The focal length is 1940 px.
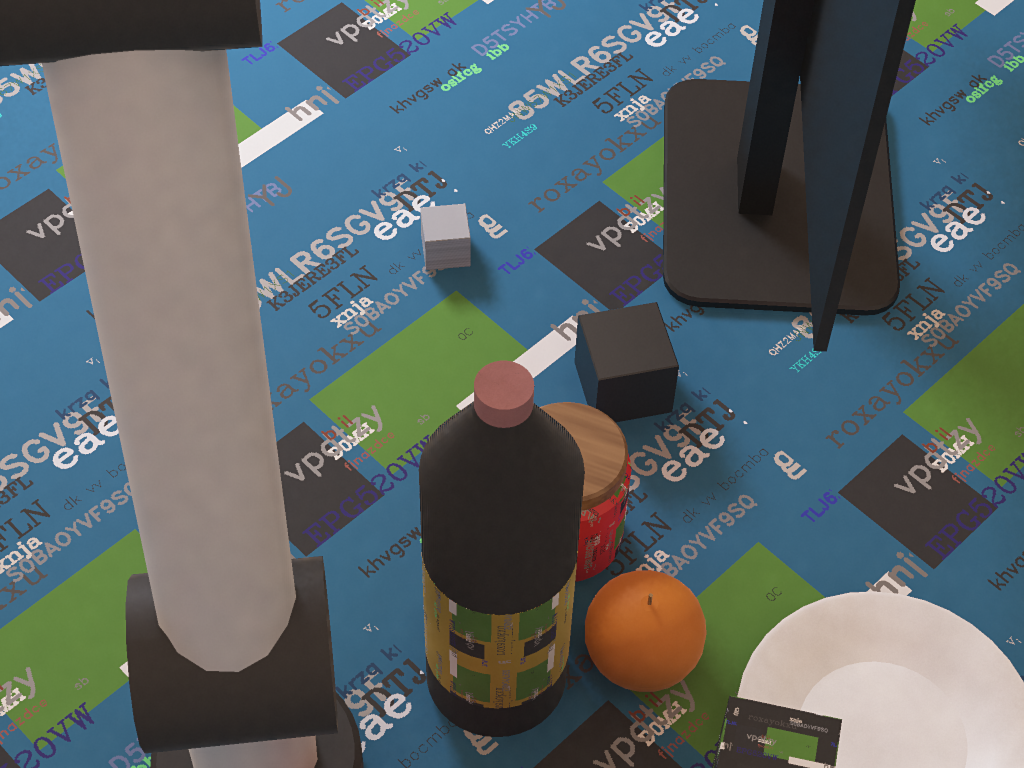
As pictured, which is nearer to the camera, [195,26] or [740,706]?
[195,26]

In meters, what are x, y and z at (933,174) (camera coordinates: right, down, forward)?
(0.319, -0.158, 1.465)

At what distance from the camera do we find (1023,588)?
1.258 meters

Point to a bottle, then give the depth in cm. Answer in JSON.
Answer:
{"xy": [499, 556], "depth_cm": 101.2}

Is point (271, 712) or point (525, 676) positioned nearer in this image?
point (271, 712)

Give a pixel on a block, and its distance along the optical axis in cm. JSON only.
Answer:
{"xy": [626, 362], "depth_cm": 128.8}

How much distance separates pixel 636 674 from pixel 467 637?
12.9 cm

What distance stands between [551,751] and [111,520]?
1.083 feet

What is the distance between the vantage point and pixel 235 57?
1523 mm

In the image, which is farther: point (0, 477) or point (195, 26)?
point (0, 477)

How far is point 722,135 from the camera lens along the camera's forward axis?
147.1 cm

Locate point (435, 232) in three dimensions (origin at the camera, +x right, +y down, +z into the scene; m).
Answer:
(-0.054, -0.108, 1.380)

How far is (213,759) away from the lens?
1.072 metres

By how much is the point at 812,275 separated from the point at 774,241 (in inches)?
8.22

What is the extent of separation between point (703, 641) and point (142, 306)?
1.624ft

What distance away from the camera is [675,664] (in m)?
1.166

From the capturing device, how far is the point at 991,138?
1.488 metres

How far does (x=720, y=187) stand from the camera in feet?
4.725

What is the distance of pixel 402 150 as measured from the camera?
4.820 feet
